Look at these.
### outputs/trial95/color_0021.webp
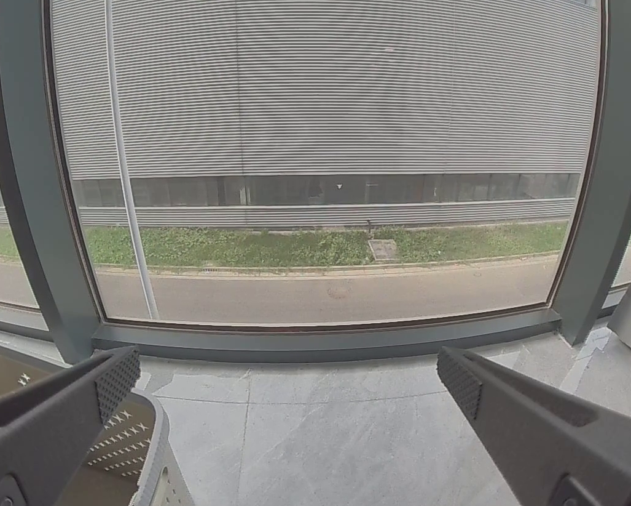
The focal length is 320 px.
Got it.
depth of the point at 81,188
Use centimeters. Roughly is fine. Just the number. 65
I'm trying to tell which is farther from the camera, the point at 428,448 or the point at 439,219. point at 439,219
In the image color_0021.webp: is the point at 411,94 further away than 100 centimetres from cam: No
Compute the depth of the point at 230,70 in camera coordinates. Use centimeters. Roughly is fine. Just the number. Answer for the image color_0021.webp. 57
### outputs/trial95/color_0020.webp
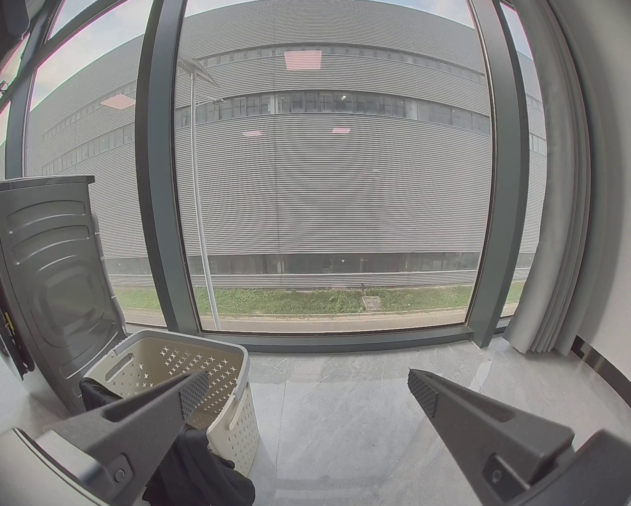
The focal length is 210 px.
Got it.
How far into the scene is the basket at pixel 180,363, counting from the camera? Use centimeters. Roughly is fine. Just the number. 50
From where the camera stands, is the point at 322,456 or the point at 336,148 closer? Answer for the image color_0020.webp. point at 322,456
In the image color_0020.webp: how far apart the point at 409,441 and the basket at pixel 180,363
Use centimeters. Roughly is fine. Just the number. 74
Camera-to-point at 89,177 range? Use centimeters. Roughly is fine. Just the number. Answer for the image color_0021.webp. 64
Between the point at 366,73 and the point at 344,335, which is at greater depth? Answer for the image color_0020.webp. point at 344,335
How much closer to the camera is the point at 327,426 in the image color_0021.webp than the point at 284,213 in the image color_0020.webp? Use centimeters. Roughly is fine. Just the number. 12
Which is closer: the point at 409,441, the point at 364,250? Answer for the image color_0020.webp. point at 409,441
